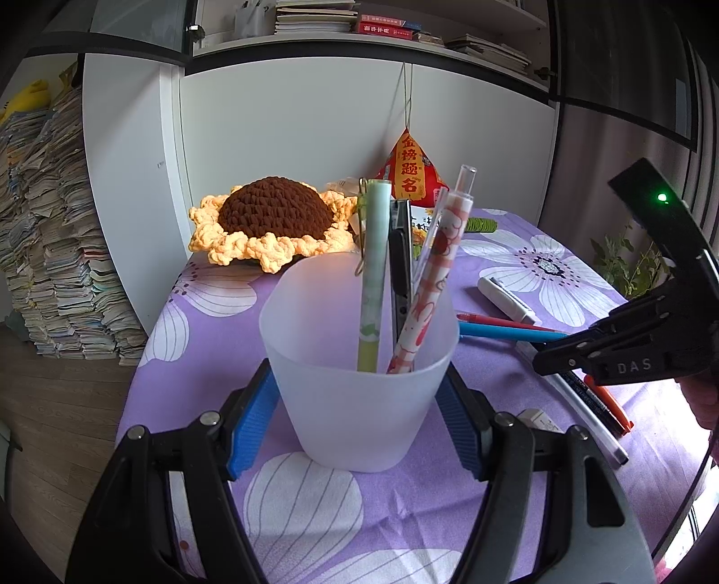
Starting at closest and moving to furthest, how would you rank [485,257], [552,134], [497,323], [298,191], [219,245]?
1. [497,323]
2. [219,245]
3. [298,191]
4. [485,257]
5. [552,134]

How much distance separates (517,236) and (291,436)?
0.44 meters

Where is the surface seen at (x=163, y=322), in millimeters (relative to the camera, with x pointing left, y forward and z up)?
(189, 212, -27)

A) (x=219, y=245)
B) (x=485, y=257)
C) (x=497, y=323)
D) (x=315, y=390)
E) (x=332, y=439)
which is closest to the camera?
(x=315, y=390)

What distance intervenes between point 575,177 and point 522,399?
0.90 meters

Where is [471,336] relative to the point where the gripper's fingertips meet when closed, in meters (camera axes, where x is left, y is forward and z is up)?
(-0.094, 0.089, -0.001)

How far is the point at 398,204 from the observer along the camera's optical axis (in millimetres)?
110

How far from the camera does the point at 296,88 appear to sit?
45.5cm

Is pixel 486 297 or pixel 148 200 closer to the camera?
pixel 486 297

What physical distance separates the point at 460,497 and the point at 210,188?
68.2cm

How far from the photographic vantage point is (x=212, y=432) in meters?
0.07

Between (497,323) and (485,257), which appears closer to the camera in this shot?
(497,323)

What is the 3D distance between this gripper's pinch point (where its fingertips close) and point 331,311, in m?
0.03

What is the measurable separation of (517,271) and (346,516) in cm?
32.6

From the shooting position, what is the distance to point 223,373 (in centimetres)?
18.0

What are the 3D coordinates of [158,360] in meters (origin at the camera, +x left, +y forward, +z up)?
(0.168, 0.178, -0.055)

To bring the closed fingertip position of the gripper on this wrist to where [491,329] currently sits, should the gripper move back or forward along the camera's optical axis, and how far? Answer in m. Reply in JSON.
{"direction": "forward", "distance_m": 0.073}

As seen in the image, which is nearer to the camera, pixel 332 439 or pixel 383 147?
pixel 332 439

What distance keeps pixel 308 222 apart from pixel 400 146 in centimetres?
37.4

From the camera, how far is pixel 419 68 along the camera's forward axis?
47.3 cm

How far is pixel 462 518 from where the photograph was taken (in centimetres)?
10.3

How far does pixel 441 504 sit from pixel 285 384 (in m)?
0.11

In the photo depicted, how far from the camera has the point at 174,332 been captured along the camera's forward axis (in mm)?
205

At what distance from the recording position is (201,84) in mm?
383

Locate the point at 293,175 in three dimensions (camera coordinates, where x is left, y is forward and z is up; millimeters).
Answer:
(155, 574, 268)

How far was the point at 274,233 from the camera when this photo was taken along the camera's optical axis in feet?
0.83

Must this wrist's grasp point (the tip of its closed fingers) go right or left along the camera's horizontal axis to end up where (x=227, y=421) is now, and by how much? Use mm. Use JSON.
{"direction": "left", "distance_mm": 43}
